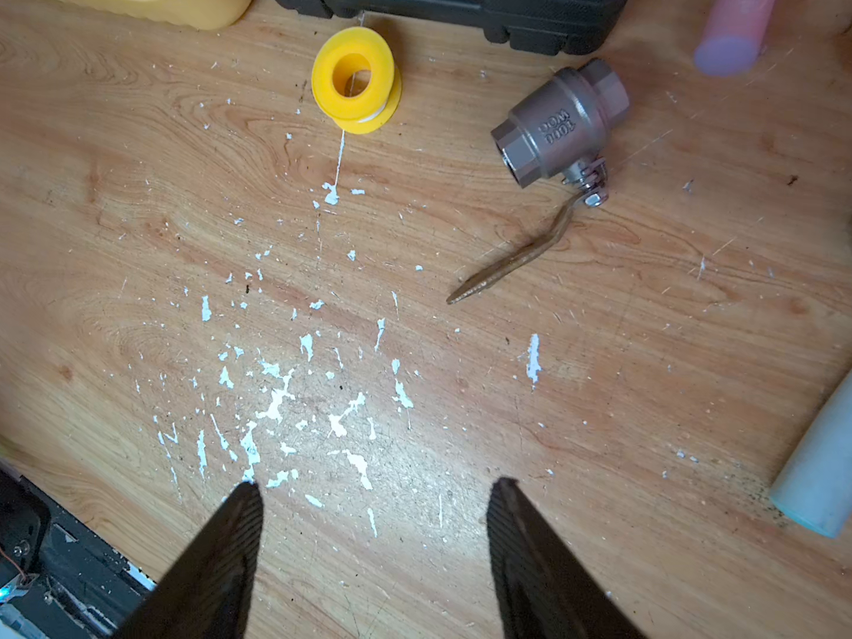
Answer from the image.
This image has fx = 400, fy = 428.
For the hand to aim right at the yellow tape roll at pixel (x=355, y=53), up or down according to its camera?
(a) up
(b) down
a
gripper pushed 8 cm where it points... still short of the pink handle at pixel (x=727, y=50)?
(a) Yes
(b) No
a
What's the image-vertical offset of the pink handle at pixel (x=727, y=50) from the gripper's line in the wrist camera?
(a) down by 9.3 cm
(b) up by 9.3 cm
b
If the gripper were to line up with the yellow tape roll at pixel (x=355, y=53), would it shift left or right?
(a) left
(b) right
a
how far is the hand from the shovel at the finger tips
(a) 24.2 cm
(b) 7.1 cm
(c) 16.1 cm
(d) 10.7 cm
a
